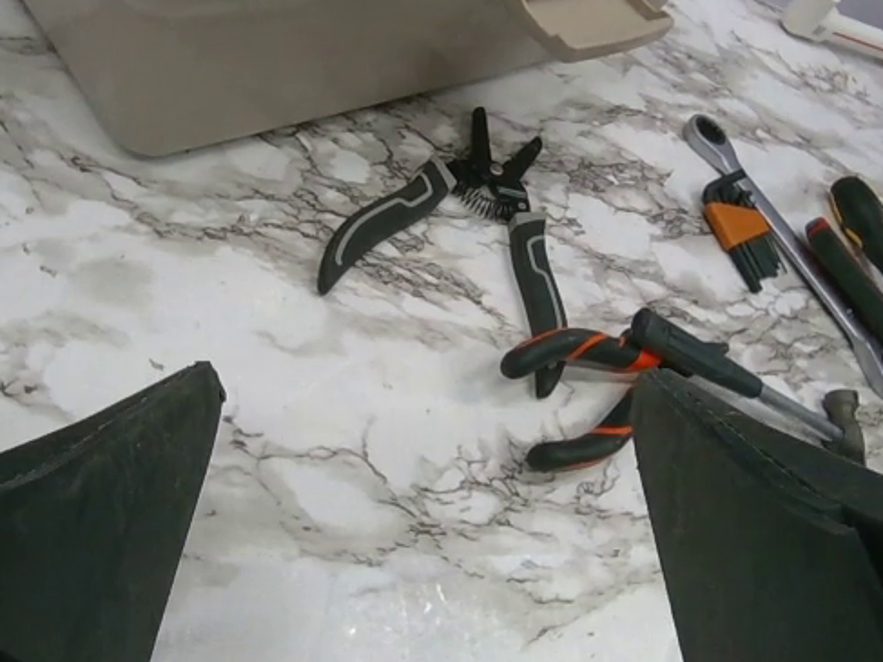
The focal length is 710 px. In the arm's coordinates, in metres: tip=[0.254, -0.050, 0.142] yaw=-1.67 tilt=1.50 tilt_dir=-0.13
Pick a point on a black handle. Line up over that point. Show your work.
Black handle: at (390, 214)
Going straight down, the gripper lands at: (287, 550)
Gap right in the picture ≈ 0.025 m
Gap up in the picture ≈ 0.154 m
Picture right, in the arm's axes = (cos(yaw), sin(yaw)) = (cos(-1.67), sin(-1.67)) = (-0.099, -0.995)
Picture up, in the arm's axes = (-sin(yaw), cos(yaw)) = (0.995, -0.099)
Move = gap right × picture right + gap up × picture up = 0.025 × (-0.099, -0.995) + 0.154 × (0.995, -0.099) = (0.151, -0.040) m
Goal = tip + move = (0.254, -0.050) + (0.151, -0.040) = (0.405, -0.090) m
Distance to move = √(0.151² + (-0.040)²) = 0.156 m
Lined up before the move (within 0.02 m)? 0.156 ≥ 0.02, so no
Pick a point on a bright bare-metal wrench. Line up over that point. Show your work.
Bright bare-metal wrench: at (704, 135)
Going straight down, the gripper lands at: (287, 550)
Gap right in the picture ≈ 0.245 m
Gap up in the picture ≈ 0.306 m
Picture right, in the arm's axes = (cos(yaw), sin(yaw)) = (cos(-1.67), sin(-1.67)) = (-0.099, -0.995)
Picture up, in the arm's axes = (-sin(yaw), cos(yaw)) = (0.995, -0.099)
Move = gap right × picture right + gap up × picture up = 0.245 × (-0.099, -0.995) + 0.306 × (0.995, -0.099) = (0.280, -0.274) m
Goal = tip + move = (0.254, -0.050) + (0.280, -0.274) = (0.534, -0.324) m
Distance to move = √(0.280² + (-0.274)²) = 0.392 m
Lined up before the move (within 0.02 m)? 0.392 ≥ 0.02, so no
